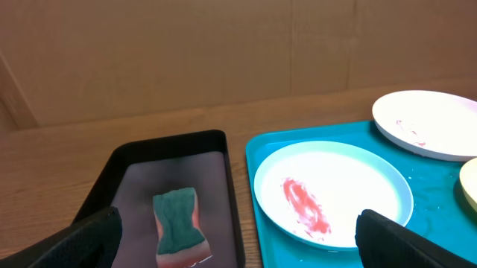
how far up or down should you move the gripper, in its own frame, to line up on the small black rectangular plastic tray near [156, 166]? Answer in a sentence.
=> The up/down offset of the small black rectangular plastic tray near [156, 166] from the tool axis, in the gripper's own frame, is 15.7 cm down.
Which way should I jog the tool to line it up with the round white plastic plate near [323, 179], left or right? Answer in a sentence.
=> The round white plastic plate near [323, 179] is positioned to the gripper's right.
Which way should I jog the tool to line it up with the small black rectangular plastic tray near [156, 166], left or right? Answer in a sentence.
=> The small black rectangular plastic tray near [156, 166] is positioned to the gripper's left.
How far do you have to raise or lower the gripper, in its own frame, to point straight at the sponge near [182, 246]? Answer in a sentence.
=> The up/down offset of the sponge near [182, 246] from the tool axis, in the gripper's frame, is 13.5 cm down.
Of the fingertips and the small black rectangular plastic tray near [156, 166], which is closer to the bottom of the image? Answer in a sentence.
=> The fingertips are closer to the bottom edge than the small black rectangular plastic tray near [156, 166].
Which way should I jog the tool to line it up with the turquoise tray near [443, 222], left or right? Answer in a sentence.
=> The turquoise tray near [443, 222] is positioned to the gripper's right.
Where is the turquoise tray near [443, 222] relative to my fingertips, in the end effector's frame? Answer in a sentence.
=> In the end effector's own frame, reaching the turquoise tray near [443, 222] takes a move of 22.5 cm right, 13.1 cm down and 12.5 cm forward.
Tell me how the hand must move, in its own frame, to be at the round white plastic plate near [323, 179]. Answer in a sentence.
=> In the end effector's own frame, reaching the round white plastic plate near [323, 179] takes a move of 11.7 cm right, 13.2 cm down and 20.3 cm forward.
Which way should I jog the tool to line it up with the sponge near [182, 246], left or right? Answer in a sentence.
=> The sponge near [182, 246] is positioned to the gripper's left.
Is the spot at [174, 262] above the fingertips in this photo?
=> No.
